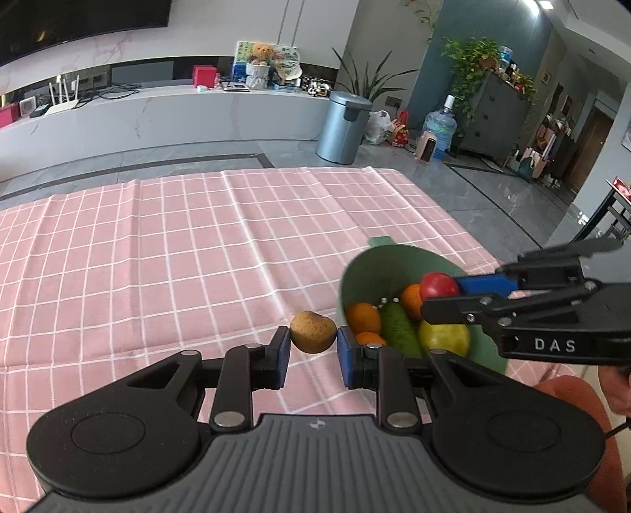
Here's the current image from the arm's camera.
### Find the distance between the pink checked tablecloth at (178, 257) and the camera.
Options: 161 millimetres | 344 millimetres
344 millimetres

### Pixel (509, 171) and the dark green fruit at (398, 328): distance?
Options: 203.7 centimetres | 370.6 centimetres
370.6 centimetres

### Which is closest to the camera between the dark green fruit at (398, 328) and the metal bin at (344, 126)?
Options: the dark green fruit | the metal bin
the dark green fruit

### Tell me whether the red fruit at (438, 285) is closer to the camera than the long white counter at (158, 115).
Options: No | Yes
Yes

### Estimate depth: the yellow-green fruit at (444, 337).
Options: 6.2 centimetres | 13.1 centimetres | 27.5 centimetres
27.5 centimetres

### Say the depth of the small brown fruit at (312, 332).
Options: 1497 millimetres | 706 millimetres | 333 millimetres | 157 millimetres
157 millimetres

